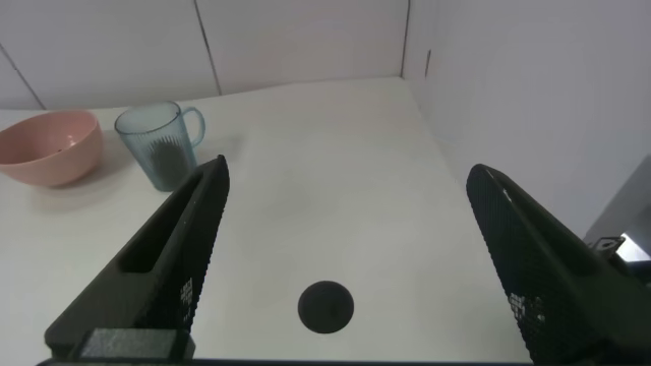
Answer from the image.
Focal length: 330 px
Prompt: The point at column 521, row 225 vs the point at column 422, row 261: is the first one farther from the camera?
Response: no

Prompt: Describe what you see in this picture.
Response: Two dark gripper fingers reach over a white surface with a pink bowl and a bluish see-through mug at the upper left, and a black round spot near the bottom.

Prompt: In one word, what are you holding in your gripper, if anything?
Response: Nothing

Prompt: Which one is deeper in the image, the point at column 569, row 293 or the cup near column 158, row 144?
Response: the cup near column 158, row 144

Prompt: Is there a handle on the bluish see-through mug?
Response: Yes, it has one.

